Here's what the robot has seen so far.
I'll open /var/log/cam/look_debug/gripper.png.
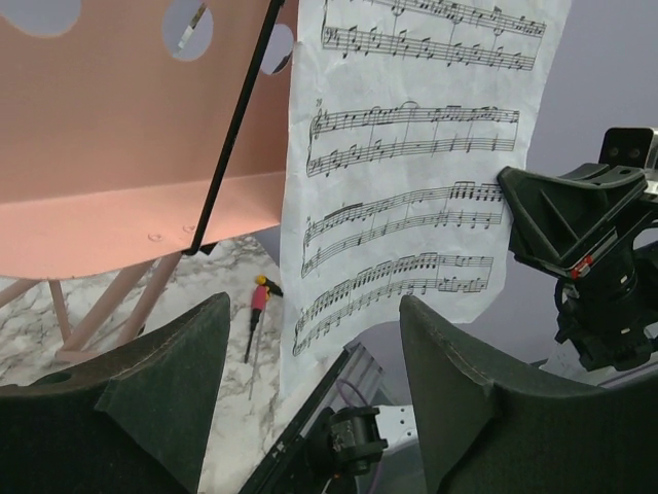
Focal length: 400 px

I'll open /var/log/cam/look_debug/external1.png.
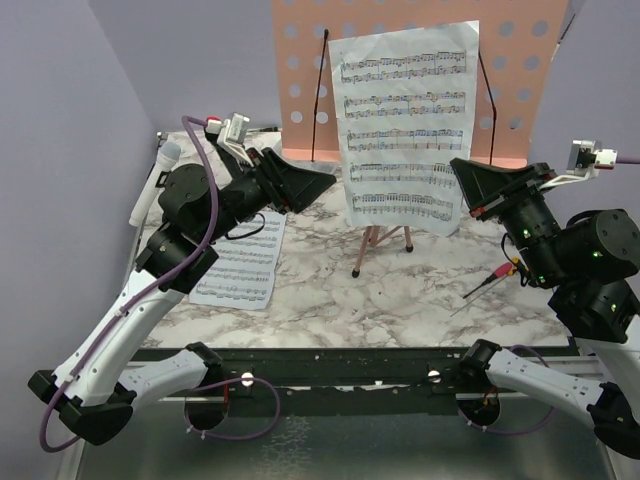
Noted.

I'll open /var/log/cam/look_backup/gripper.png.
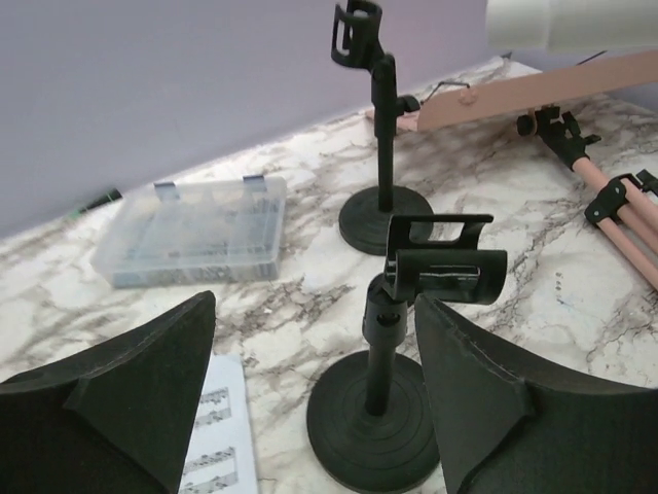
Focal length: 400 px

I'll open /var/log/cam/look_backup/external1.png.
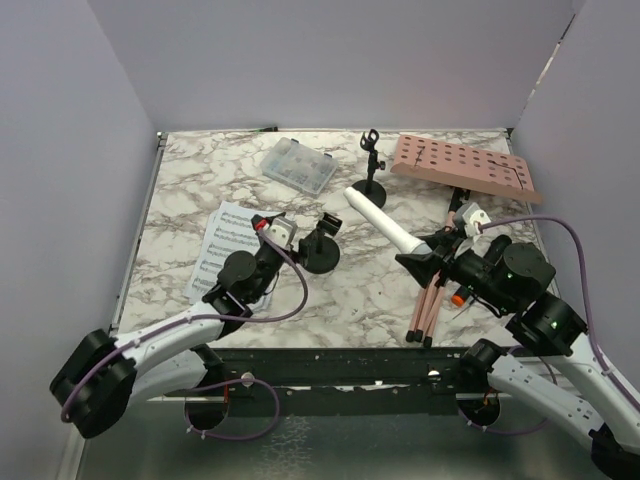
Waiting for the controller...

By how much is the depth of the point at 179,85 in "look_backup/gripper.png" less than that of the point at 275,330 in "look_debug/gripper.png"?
223 mm
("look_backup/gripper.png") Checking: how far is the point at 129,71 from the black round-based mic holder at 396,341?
497 mm
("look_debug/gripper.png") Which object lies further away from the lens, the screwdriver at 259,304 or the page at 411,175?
the screwdriver
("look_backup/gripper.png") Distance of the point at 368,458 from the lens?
287 mm
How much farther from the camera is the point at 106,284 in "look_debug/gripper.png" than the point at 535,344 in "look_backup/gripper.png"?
230 mm
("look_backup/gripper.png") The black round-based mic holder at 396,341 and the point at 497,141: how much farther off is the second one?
363 mm
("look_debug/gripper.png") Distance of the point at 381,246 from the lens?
254 mm
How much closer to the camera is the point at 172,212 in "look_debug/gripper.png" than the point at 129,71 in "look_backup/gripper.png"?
361 mm
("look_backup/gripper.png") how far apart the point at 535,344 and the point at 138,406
348 mm
